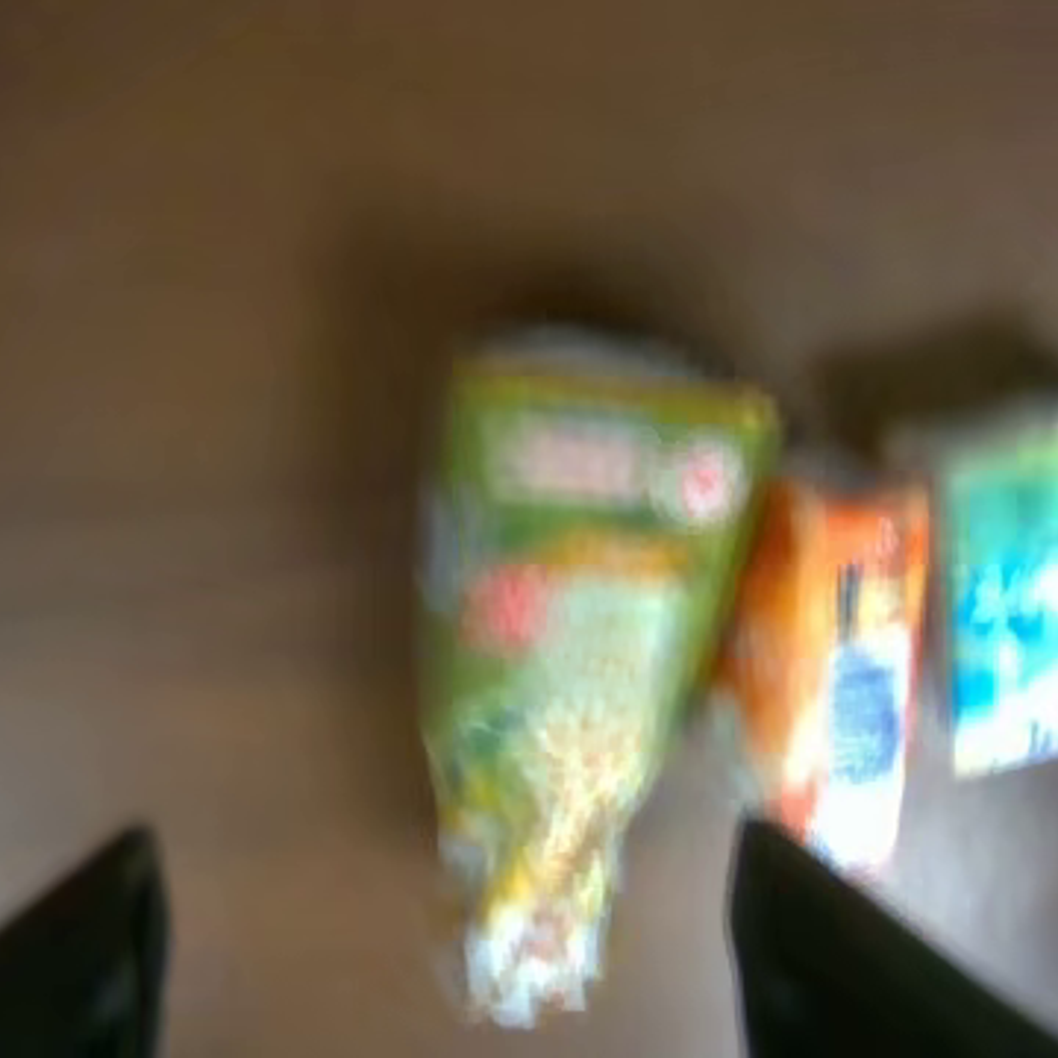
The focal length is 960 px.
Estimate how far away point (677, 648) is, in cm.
15.2
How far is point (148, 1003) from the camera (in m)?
0.09
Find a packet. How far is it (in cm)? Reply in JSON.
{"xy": [601, 451], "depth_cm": 14.2}
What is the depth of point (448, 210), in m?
0.17
